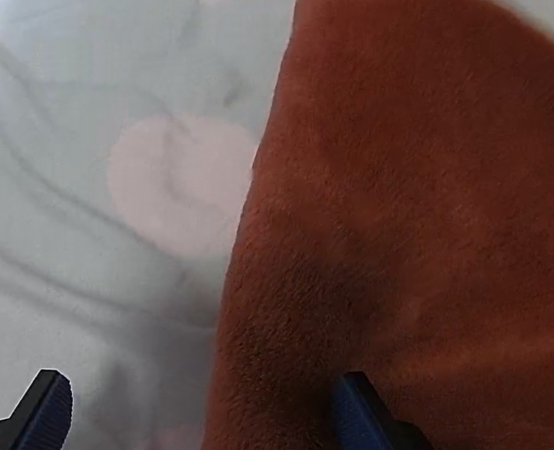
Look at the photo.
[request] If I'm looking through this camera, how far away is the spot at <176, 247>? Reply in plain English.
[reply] Somewhere near 0.183m.
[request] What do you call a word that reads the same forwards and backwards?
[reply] A palindrome
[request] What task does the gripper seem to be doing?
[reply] Handling a piece of cloth
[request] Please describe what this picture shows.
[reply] A gripper's two dark fingertips are near a soft reddish-brown cloth lying on a pale, wrinkled sheet with pinkish spots.
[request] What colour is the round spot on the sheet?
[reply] The round spot is pale pink.
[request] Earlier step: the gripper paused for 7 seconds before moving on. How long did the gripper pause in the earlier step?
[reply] It paused for 7 seconds.
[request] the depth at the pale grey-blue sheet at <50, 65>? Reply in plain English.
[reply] Close to 0.209m.
